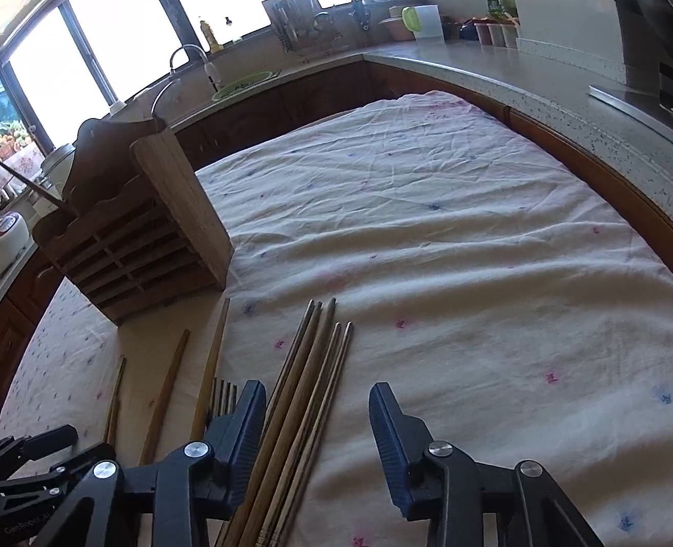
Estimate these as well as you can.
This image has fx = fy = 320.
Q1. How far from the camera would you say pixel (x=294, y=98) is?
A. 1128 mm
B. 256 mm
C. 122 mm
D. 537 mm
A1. A.

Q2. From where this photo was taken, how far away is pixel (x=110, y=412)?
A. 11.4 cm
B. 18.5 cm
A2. B.

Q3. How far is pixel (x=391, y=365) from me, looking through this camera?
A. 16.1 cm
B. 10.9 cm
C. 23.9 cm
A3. A.

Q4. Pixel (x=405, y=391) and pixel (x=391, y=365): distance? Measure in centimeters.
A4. 1.7 cm.

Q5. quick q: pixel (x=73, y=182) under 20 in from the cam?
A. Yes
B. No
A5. A.

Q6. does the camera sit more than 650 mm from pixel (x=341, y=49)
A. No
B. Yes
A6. B.

